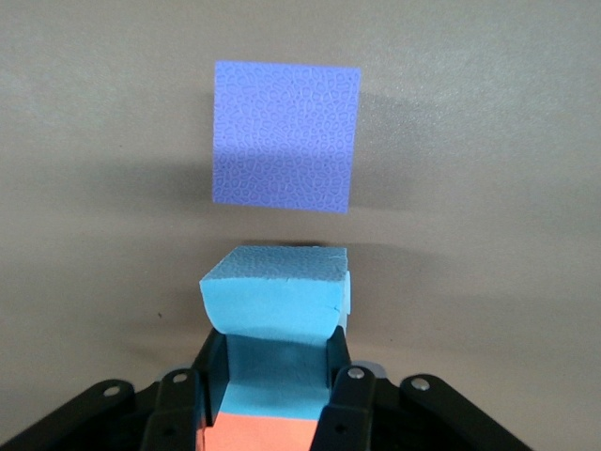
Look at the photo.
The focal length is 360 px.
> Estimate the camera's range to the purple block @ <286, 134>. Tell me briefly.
The purple block @ <286, 134> has a depth from the camera of 0.146 m.
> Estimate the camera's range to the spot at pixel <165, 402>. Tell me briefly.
The spot at pixel <165, 402> has a depth from the camera of 0.104 m.
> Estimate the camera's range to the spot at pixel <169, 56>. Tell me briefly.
The spot at pixel <169, 56> has a depth from the camera of 0.201 m.
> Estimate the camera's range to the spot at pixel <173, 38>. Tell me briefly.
The spot at pixel <173, 38> has a depth from the camera of 0.199 m.
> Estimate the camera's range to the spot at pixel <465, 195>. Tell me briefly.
The spot at pixel <465, 195> has a depth from the camera of 0.202 m.
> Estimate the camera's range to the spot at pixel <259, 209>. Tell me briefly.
The spot at pixel <259, 209> has a depth from the camera of 0.213 m.
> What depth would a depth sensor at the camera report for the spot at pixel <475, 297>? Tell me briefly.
In this image, the depth of the spot at pixel <475, 297> is roughly 0.213 m.
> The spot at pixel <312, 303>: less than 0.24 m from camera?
Yes
